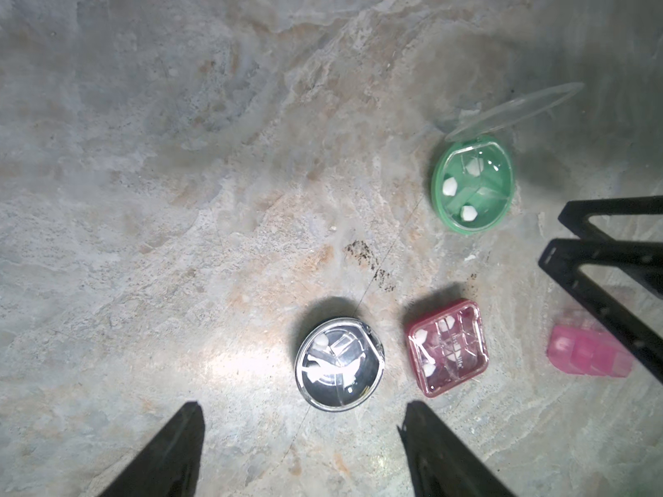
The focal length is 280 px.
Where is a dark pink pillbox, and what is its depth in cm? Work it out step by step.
Location: (448, 348)
Endpoints: (412, 366), (482, 330)
Span in pixels = sqrt((482 - 412)**2 + (366 - 330)**2) = 79 px
Real span ~ 7.0 cm
Depth = focal length * real span / span in pixels = 280 * 7.0 / 79 = 24.8 cm
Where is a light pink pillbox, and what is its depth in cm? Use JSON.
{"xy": [586, 355], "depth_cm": 27.1}
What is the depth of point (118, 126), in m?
0.188
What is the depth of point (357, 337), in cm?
23.5
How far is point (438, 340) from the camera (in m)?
0.241
